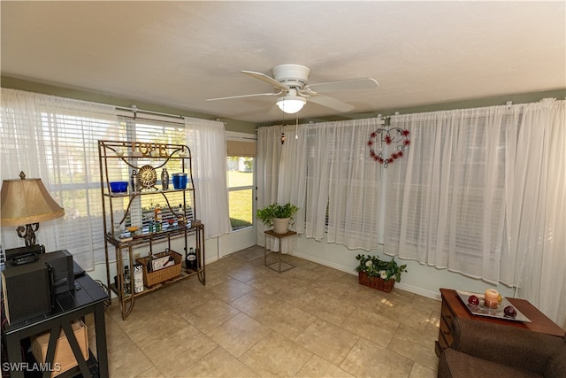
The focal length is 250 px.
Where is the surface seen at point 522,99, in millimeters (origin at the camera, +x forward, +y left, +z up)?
(2494, -2352, 878)

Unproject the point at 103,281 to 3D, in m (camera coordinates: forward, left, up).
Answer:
(2.90, 2.05, -1.06)

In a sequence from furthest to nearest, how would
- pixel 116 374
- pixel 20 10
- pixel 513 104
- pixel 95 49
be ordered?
pixel 513 104 > pixel 116 374 > pixel 95 49 > pixel 20 10

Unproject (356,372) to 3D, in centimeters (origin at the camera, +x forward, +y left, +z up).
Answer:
(201, -58, -145)

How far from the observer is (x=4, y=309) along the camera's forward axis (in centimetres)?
158

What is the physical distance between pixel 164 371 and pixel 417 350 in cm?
214

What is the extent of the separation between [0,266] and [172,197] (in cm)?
180

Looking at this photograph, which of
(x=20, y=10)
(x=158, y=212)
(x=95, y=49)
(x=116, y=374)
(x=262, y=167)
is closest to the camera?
(x=20, y=10)

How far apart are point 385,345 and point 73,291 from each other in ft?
8.45

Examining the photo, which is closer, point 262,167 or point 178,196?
point 178,196

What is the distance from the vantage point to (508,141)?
8.29 feet

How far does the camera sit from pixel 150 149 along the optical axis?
2938 mm

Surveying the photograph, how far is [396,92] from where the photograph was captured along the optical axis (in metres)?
2.45

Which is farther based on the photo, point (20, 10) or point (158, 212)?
point (158, 212)

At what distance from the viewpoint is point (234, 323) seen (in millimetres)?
2576

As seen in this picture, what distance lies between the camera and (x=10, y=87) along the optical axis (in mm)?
2213

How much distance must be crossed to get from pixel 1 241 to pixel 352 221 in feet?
12.1

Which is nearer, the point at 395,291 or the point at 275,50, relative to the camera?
the point at 275,50

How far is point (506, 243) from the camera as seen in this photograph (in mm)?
2590

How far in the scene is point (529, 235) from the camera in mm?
2467

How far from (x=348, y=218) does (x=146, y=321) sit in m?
2.71

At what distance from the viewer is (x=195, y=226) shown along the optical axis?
320 cm

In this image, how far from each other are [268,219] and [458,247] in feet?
8.05
